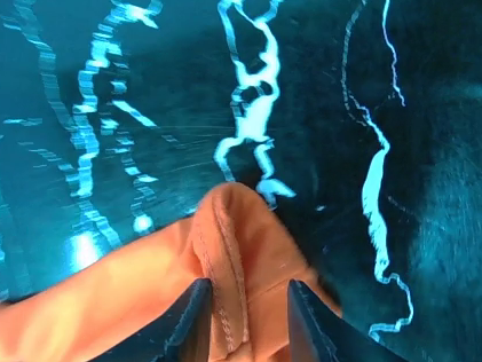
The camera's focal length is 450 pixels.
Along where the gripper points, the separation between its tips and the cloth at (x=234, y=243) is 19 mm.
